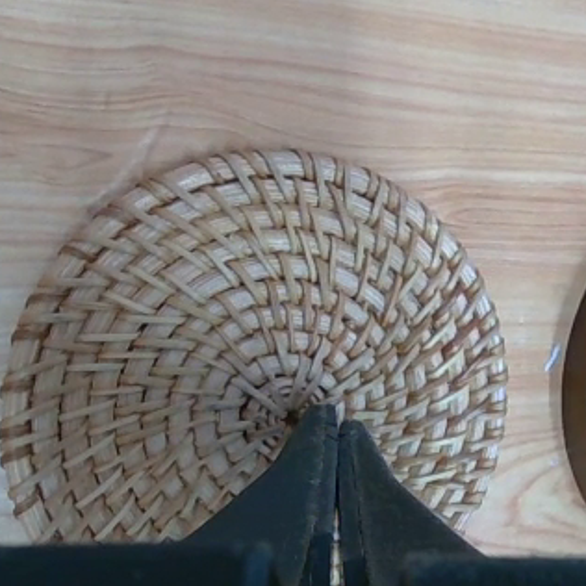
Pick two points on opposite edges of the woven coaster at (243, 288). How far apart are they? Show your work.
Real size ≈ 10.2 cm
Edges: (12, 354), (499, 334)
Size in pixels = √((499 - 12)² + (354 - 334)²) = 487 px
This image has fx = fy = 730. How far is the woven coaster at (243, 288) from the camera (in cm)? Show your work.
Distance = focal length · real size / size in pixels = 730 · 10.2 / 487 = 15.3 cm
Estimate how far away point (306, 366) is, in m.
0.151
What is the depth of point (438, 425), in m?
0.163
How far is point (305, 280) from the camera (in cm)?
14.9
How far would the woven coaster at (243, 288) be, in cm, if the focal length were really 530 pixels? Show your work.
Distance = focal length · real size / size in pixels = 530 · 10.2 / 487 = 11.1 cm
